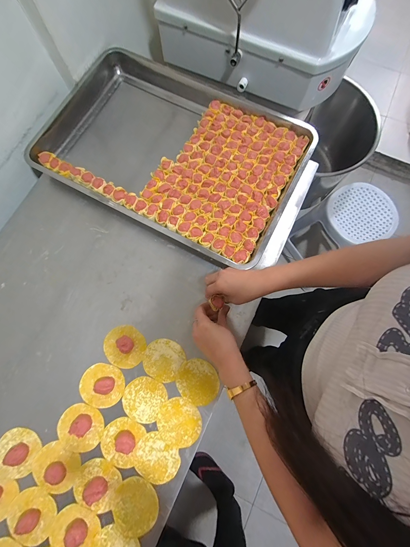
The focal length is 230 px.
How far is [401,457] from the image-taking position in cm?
14.7

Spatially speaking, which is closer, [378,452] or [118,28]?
[378,452]

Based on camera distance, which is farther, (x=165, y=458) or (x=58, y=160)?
(x=58, y=160)

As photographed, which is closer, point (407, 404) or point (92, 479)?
point (407, 404)

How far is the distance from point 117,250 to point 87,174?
194mm

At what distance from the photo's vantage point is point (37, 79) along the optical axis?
0.539 metres

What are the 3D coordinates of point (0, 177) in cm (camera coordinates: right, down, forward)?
(-47.7, -22.3, 54.8)

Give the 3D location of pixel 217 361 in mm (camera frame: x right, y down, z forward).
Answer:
(22, 155, 415)

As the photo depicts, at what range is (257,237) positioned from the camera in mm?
508

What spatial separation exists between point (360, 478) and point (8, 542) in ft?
1.977

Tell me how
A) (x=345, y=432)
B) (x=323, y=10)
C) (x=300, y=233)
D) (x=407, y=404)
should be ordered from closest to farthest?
(x=407, y=404)
(x=345, y=432)
(x=323, y=10)
(x=300, y=233)

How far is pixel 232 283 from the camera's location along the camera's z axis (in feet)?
1.373

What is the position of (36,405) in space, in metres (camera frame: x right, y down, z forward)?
(-0.330, 0.259, 0.460)

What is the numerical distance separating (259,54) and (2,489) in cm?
108.5

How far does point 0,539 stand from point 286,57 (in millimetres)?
1150

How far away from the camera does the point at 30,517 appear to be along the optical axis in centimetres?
40.9

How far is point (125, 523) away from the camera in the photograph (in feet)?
1.365

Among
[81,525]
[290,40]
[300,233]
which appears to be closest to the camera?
[81,525]

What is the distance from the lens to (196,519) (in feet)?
3.290

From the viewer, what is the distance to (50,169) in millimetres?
540

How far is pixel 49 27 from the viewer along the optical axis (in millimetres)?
490

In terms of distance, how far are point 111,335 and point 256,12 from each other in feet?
2.542

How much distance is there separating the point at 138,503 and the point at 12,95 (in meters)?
0.857
